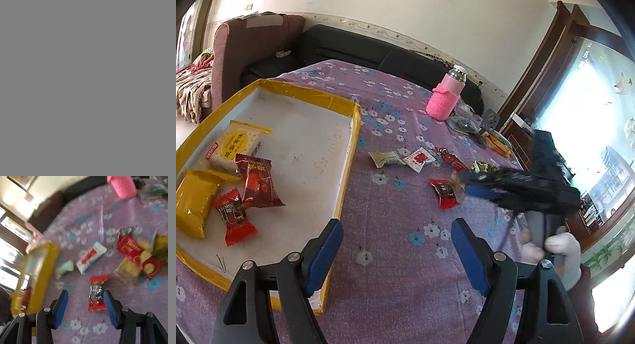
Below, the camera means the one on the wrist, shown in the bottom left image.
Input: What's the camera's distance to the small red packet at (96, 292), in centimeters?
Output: 13.6 centimeters.
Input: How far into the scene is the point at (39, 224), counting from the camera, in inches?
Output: 46.3 inches.
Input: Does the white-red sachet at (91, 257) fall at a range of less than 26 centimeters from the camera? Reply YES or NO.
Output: YES.
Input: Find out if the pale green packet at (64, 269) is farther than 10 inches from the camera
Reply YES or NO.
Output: NO.
